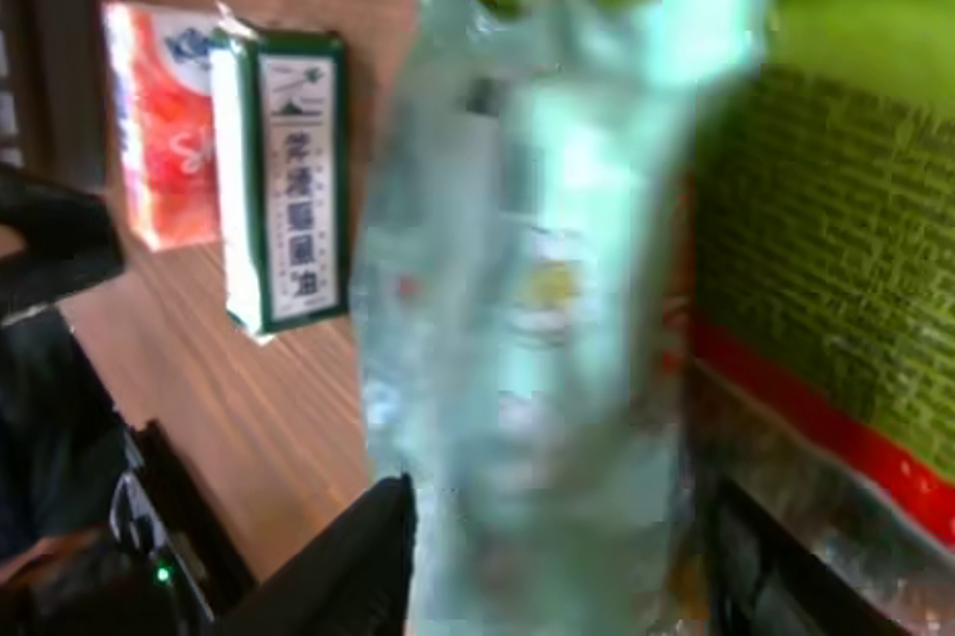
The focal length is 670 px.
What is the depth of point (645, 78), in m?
0.082
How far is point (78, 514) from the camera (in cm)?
105.0
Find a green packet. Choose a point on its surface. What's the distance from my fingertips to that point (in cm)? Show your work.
Where the fingertips would meet: pixel (556, 509), depth ≈ 9.5 cm
Green packet: pixel (275, 66), depth ≈ 19.1 cm
Ahead = object depth - fingertip depth = 19.1 - 9.5 = 9.6 cm
Right of the fingertips ≈ -8.2 cm
Down from the fingertips ≈ -9.3 cm
Total distance = √(ahead² + right² + down²) = √(9.6² + (-8.2)² + (-9.3)²) = 15.7 cm
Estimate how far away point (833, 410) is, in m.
0.092
